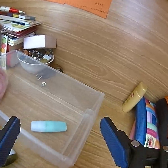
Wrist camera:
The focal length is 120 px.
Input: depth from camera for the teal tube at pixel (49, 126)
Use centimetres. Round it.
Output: about 22cm
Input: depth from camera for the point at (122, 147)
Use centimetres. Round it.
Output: about 7cm
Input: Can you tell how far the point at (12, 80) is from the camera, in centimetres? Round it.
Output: about 29cm
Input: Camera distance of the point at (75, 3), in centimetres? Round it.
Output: about 28cm
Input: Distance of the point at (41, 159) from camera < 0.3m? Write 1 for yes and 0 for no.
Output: 1
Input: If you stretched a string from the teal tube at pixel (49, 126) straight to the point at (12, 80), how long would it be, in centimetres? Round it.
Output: about 18cm
